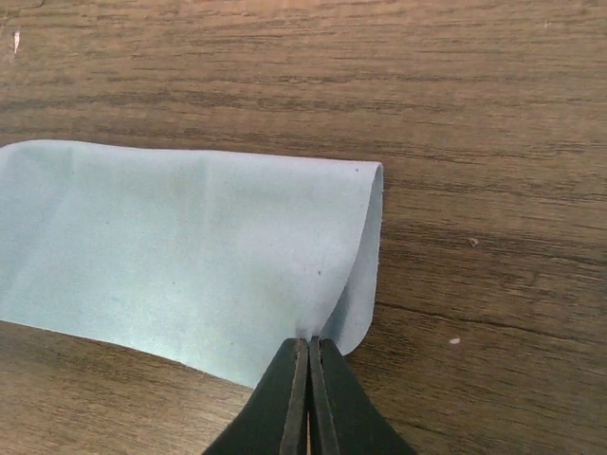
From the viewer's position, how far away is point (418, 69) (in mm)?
114

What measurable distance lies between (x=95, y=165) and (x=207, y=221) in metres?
0.05

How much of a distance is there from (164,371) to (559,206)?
12.8 cm

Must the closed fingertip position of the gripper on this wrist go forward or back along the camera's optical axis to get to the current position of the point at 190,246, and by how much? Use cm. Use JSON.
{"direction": "forward", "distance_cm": 2.4}

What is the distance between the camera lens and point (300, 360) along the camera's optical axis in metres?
0.08

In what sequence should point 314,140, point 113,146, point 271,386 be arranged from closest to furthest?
point 271,386
point 314,140
point 113,146

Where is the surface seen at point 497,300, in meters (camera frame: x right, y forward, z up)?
(0.053, 0.099, -0.020)

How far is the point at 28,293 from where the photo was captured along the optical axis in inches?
5.25

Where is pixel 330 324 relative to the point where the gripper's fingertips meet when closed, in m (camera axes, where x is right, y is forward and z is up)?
(0.007, 0.009, 0.007)

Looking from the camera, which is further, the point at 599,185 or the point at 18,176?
the point at 18,176

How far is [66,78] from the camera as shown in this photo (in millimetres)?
152

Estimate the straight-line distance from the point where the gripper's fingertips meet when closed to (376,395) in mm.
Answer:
25

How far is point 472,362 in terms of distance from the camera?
9.8 centimetres

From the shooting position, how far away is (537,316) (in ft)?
0.32

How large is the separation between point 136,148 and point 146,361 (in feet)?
0.25

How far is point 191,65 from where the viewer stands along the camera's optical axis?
13.7 centimetres

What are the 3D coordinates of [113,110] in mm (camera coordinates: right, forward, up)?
(-73, 143, 46)

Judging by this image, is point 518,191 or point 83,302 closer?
point 518,191

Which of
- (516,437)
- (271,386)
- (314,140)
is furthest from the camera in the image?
(314,140)

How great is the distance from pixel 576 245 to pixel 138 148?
14.3cm

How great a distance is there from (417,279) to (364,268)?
0.01 metres

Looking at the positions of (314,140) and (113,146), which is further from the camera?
(113,146)

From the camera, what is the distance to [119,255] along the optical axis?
0.13 m

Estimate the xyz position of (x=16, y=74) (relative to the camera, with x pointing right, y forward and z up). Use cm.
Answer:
(-12.4, 16.0, 6.7)

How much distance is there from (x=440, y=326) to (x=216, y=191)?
77 mm

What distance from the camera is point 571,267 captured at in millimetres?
96

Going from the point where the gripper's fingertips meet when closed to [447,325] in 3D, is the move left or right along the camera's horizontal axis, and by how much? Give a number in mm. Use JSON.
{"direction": "right", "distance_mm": 38}
